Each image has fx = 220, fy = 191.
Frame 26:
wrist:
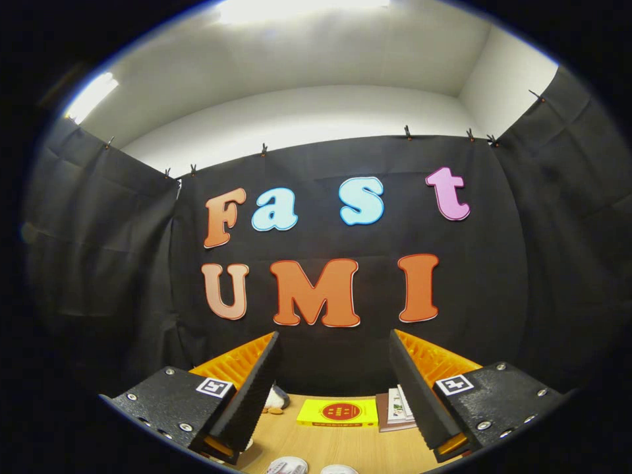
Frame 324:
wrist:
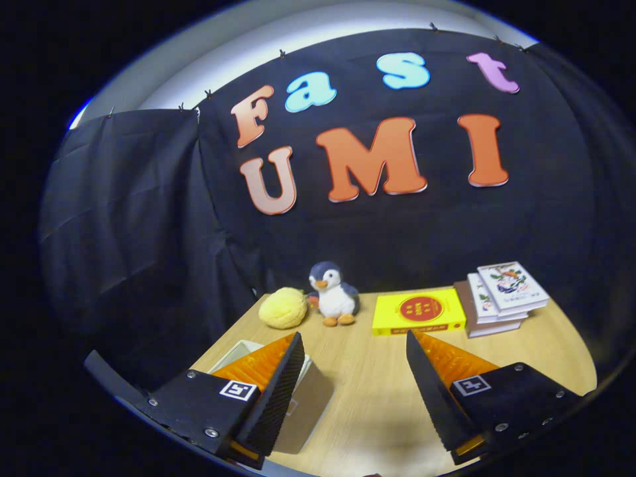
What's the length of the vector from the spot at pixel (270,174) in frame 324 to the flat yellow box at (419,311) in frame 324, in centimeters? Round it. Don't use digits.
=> eighty-three centimetres
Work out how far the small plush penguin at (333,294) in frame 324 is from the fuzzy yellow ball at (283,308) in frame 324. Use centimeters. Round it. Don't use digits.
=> seventeen centimetres
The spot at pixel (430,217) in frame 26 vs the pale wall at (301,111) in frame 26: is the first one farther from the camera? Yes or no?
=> no
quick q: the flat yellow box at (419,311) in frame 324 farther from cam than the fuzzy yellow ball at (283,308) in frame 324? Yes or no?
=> no
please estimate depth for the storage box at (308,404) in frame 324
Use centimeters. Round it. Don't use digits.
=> twenty-seven centimetres
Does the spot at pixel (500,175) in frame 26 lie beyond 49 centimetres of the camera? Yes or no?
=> yes
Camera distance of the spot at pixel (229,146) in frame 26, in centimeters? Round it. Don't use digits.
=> one hundred fifty-six centimetres
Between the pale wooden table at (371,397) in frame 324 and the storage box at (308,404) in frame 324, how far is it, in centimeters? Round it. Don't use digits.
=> fifteen centimetres
